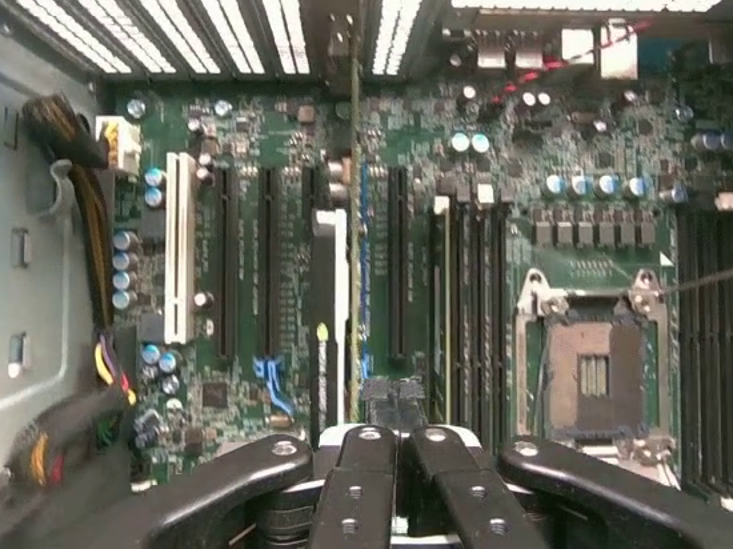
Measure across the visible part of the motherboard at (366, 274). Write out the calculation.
True span ≈ 28.1 cm
Edges: (118, 278), (701, 270)
Span in pixels = √((701 − 118)² + (278 − 270)²) = 583 px
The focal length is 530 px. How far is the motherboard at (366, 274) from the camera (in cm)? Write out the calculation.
Distance from the camera = focal length × true span ÷ span in pixels = 530 × 28.1 ÷ 583 = 25.5 cm
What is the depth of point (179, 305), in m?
0.237
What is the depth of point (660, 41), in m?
0.249
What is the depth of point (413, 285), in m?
0.252
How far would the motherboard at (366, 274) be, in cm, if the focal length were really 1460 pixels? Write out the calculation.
Distance from the camera = focal length × true span ÷ span in pixels = 1460 × 28.1 ÷ 583 = 70.4 cm
